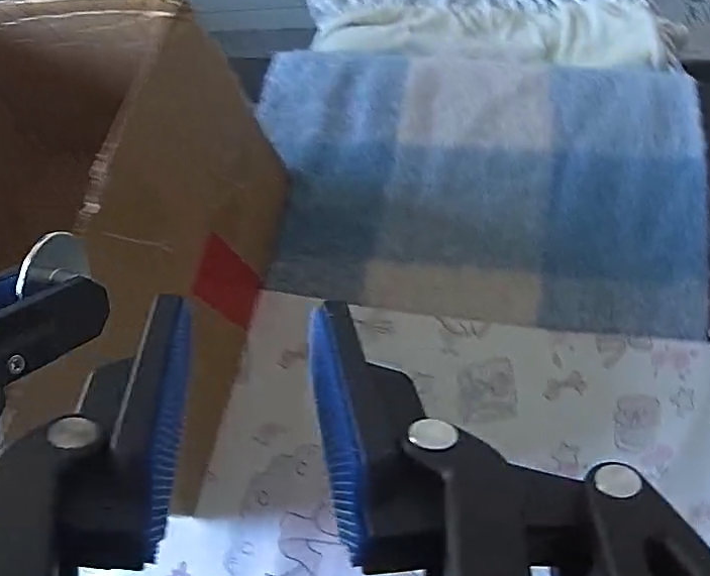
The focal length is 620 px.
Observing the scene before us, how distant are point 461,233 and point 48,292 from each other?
0.35 meters

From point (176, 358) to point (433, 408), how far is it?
0.34 meters

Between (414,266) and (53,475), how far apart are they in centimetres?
40.1

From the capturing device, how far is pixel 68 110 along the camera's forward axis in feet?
1.60

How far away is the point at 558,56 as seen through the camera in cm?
80.7

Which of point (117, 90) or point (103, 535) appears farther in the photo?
point (117, 90)

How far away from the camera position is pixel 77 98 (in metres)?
0.47

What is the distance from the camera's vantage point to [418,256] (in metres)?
0.46

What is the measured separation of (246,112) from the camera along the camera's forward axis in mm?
406

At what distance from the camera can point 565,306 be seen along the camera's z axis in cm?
42.9

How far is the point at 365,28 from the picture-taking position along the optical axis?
2.866 ft

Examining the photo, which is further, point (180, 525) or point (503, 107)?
point (503, 107)

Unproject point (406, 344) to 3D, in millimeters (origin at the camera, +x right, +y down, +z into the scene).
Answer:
(37, 41, 444)

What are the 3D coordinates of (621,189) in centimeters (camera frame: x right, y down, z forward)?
(20.8, -6.6, 44.7)

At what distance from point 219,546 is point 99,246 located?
0.831ft

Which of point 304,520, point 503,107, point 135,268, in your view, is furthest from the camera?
point 503,107

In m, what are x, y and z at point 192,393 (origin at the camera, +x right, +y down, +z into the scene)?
(-0.104, 0.072, 0.396)

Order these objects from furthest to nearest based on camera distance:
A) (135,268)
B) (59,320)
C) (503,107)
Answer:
(503,107)
(135,268)
(59,320)

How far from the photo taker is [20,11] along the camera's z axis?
1.191 ft

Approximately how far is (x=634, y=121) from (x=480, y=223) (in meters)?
0.16

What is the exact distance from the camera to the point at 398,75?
1.713ft

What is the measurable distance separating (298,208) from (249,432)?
182mm

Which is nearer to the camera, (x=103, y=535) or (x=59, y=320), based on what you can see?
(x=103, y=535)
